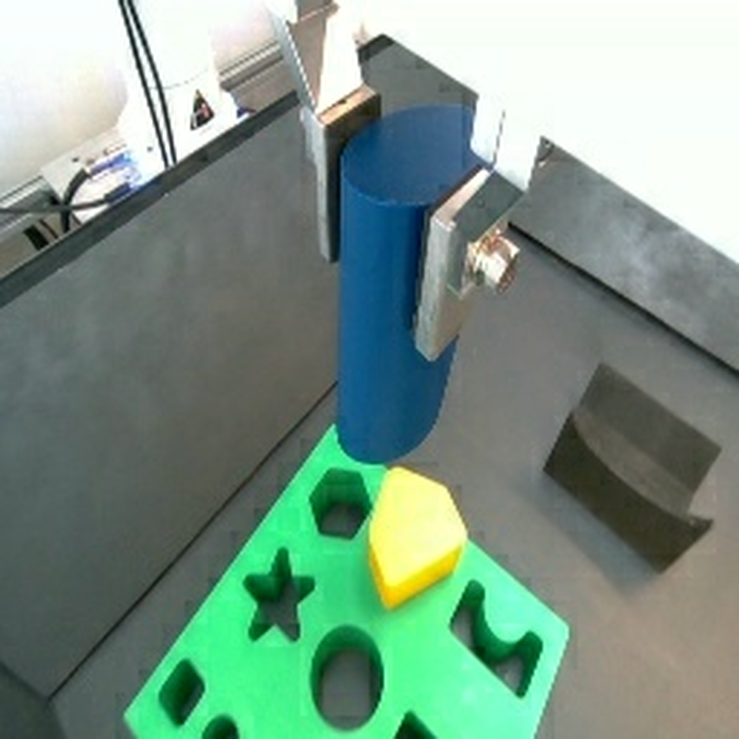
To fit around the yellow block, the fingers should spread 2.6 in.
